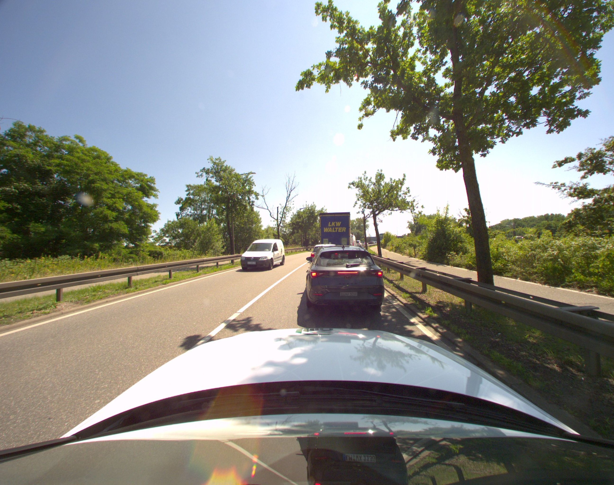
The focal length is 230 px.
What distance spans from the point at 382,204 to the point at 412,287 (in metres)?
9.18

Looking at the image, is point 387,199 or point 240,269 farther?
point 387,199

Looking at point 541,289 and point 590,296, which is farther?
point 541,289

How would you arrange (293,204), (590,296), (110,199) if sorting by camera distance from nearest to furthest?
(590,296) < (110,199) < (293,204)

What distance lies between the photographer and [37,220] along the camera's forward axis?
16644 millimetres

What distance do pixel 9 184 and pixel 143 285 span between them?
18.5 metres

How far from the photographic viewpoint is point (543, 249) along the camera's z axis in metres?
7.25

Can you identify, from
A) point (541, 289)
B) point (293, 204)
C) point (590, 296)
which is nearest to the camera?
point (590, 296)

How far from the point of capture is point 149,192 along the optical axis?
24.4 metres

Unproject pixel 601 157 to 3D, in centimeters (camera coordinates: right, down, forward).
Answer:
(1190, -337, 943)

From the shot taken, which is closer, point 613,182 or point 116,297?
point 116,297

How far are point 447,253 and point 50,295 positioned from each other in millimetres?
16161

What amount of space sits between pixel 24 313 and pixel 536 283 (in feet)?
41.5

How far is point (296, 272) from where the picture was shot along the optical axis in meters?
11.8

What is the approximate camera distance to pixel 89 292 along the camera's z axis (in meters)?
6.72

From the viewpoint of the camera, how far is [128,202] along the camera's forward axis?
2035cm

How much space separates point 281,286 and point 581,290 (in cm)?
806

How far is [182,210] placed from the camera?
40.0m

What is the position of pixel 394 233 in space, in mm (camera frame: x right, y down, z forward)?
(13190, -1241, 36402)

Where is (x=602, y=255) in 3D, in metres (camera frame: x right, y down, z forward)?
(6.85, 0.32, 5.40)

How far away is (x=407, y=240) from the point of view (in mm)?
22911

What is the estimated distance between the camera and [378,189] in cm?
1463

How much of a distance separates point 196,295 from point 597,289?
10157mm
